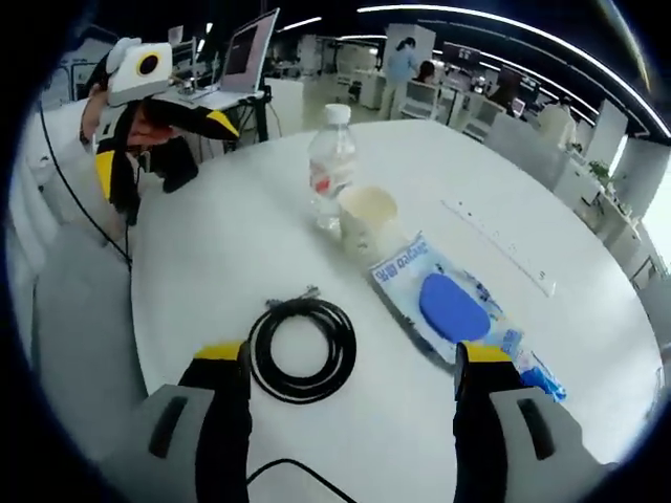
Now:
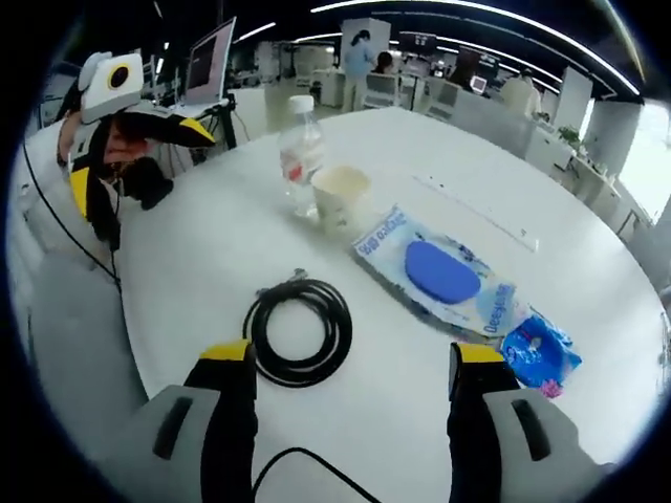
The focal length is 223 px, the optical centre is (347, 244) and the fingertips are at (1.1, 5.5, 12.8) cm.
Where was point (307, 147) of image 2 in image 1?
[338, 161]
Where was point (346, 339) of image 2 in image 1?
[349, 362]
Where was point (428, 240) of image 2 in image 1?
[447, 273]
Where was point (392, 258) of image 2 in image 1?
[408, 289]
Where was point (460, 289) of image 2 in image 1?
[469, 330]
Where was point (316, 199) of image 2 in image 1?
[340, 215]
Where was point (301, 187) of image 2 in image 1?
[327, 199]
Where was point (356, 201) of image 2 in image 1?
[382, 227]
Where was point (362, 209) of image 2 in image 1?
[386, 232]
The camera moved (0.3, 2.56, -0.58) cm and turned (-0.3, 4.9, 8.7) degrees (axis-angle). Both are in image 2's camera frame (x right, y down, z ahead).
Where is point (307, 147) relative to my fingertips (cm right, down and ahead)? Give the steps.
Same point in image 1: (338, 161)
Lens distortion: too large to triangulate
Depth by eye ≈ 25.3 cm
Right of the camera ≈ -5.0 cm
Down from the camera ≈ -12.0 cm
Offset = (right, down, depth) − fingertips = (-5.0, -12.0, 25.3) − (1.1, 5.5, 12.8) = (-6.1, -17.5, 12.5) cm
Between the fingers? no
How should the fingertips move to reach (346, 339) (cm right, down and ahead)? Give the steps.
Same point in image 1: (349, 362)
Lens distortion: too large to triangulate
Depth by eye ≈ 19.8 cm
Right of the camera ≈ -0.2 cm
Down from the camera ≈ 9.1 cm
Offset = (right, down, depth) − fingertips = (-0.2, 9.1, 19.8) − (1.1, 5.5, 12.8) = (-1.3, 3.6, 7.0) cm
Between the fingers? no
